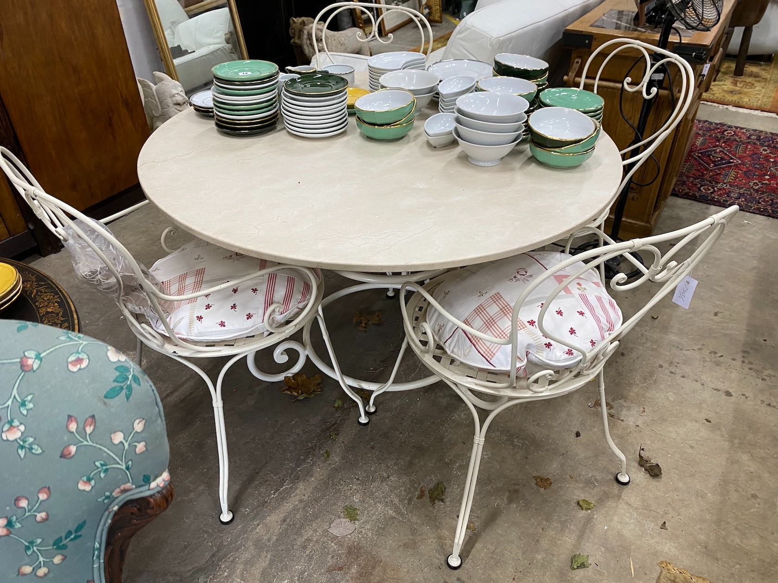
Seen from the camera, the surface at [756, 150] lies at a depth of 347 centimeters.
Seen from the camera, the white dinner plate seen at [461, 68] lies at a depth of 216 centimeters.
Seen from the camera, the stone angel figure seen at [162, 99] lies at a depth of 305 centimeters.
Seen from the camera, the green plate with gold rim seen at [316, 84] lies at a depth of 196 centimeters.
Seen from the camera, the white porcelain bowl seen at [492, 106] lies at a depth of 184 centimeters.
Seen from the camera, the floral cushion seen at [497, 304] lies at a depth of 166 centimeters.
